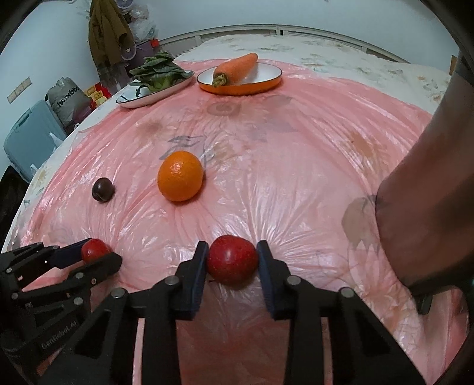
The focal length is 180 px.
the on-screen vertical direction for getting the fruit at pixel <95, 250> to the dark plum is up
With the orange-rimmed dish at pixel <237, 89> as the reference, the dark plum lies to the left in the picture.
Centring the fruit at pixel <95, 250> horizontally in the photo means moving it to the right.
